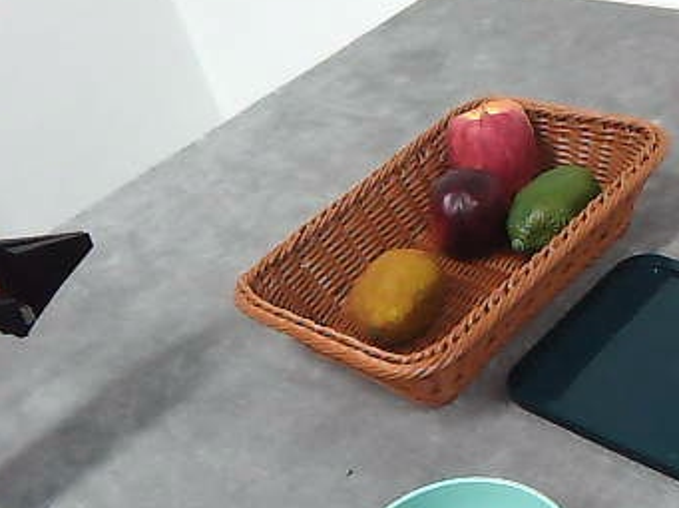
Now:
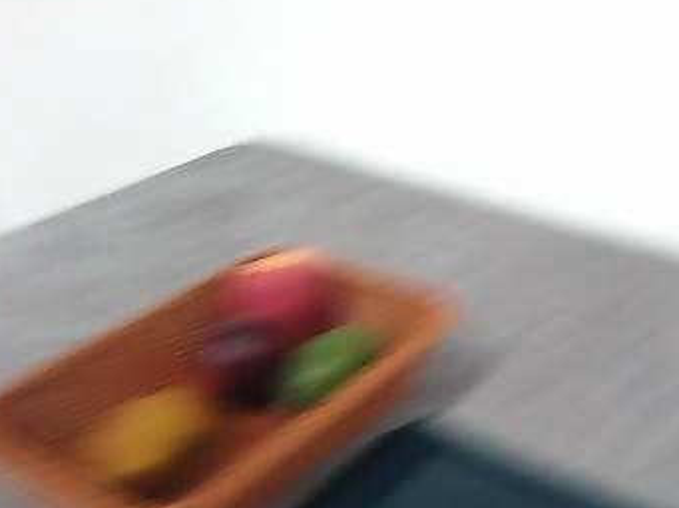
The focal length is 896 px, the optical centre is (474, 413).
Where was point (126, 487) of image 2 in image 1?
[382, 337]
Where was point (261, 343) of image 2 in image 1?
[483, 193]
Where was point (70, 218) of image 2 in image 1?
[294, 91]
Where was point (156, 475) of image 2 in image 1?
[405, 325]
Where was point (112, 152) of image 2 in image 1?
[318, 21]
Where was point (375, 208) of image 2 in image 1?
[580, 37]
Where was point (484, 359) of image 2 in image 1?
out of view
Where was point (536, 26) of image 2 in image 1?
out of view
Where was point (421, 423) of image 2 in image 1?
[648, 254]
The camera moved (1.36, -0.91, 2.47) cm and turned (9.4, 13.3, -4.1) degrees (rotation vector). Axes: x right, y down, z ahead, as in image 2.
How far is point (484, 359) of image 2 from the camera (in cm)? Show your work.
In image 1: out of view, so can't triangulate
Depth by eye ≈ 71.0 cm
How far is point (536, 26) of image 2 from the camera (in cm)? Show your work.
In image 1: out of view, so can't triangulate
Depth by eye ≈ 82.9 cm
